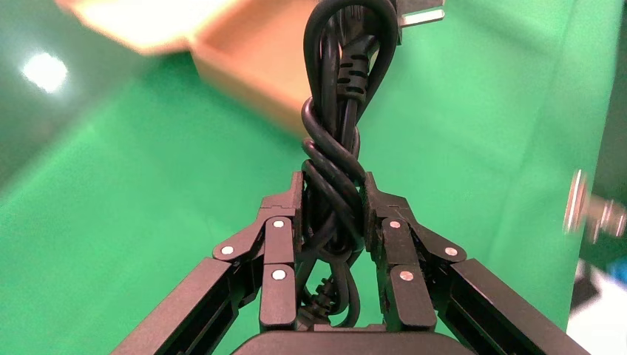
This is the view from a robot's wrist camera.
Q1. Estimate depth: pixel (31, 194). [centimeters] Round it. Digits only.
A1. 33

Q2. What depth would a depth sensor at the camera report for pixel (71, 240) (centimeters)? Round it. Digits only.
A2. 32

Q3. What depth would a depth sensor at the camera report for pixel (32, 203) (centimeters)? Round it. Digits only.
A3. 33

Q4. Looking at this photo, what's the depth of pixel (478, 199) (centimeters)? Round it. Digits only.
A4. 41

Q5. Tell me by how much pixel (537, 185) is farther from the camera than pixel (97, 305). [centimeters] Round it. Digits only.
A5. 12

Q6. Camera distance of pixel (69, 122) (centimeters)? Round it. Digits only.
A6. 37

